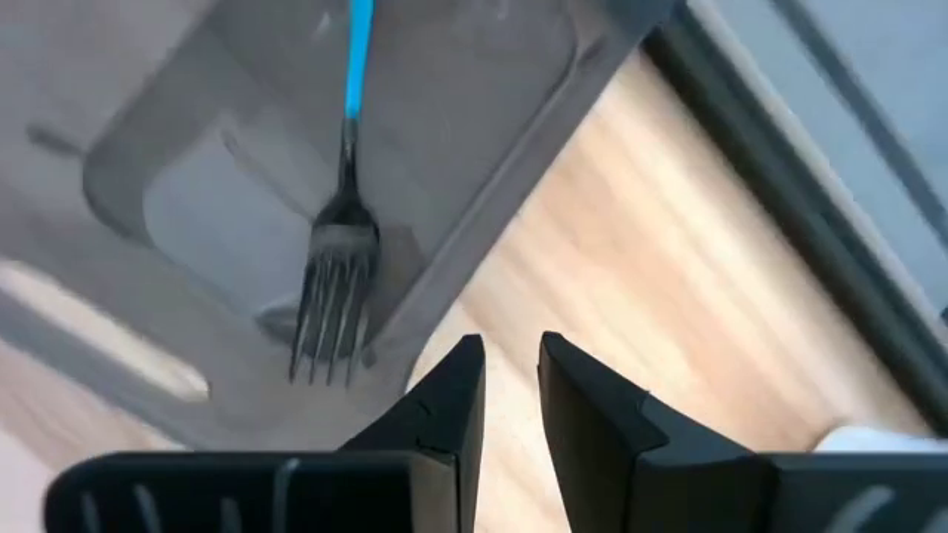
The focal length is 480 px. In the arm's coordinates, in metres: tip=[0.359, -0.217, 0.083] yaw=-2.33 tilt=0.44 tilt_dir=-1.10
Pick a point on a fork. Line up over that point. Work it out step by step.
Fork: at (344, 236)
Spot straight below the gripper: (464, 327)
Gap right in the picture: about -0.047 m
Gap up in the picture: about 0.035 m
Picture right, in the arm's axes = (cos(yaw), sin(yaw)) = (cos(-2.33), sin(-2.33)) = (-0.688, -0.725)
Picture up, in the arm's axes = (-sin(yaw), cos(yaw)) = (0.725, -0.688)
Move = gap right * picture right + gap up * picture up = -0.047 * (-0.688, -0.725) + 0.035 * (0.725, -0.688) = (0.058, 0.010) m
Target = tip + move = (0.359, -0.217) + (0.058, 0.010) = (0.417, -0.207) m
Length of the move = sqrt(0.058^2 + 0.010^2) = 0.059 m
Lined up already (within 0.02 m)? 0.059 >= 0.02, so no
